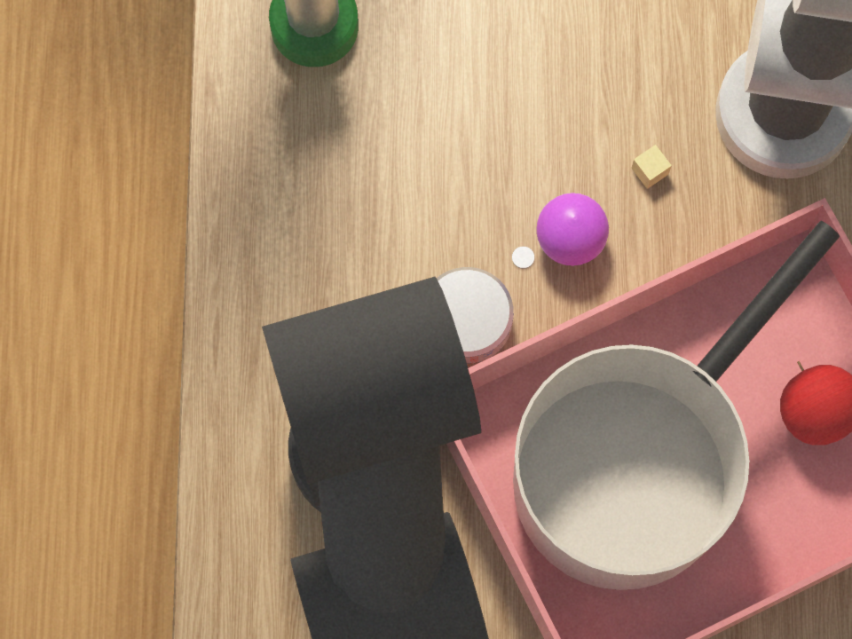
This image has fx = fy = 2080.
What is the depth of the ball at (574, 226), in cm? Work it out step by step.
Actual size ≈ 6.5 cm
Edges: (547, 254), (597, 204)
Size in the image = √((597 - 547)² + (254 - 204)²) = 71 px
Depth = focal length × actual size / size in the image = 2080 × 6.5 / 71 = 190.4 cm
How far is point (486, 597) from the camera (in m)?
1.866
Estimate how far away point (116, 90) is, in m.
2.787
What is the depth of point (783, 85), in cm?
179.4
